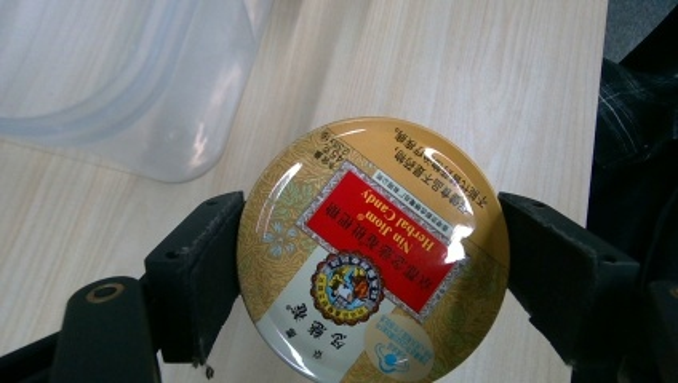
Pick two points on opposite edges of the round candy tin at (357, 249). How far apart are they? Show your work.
True size ≈ 6.6 cm
Edge pixels: (239, 249), (507, 249)
Apparent size = 507 − 239 = 268 px
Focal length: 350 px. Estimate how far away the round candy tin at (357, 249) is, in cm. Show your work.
Depth = focal length × true size ÷ apparent size = 350 × 6.6 ÷ 268 = 8.6 cm
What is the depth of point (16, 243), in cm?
18.9
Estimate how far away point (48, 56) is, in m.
0.209
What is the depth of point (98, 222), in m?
0.193
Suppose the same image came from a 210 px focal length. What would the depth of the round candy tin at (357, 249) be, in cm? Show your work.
Depth = focal length × true size ÷ apparent size = 210 × 6.6 ÷ 268 = 5.2 cm
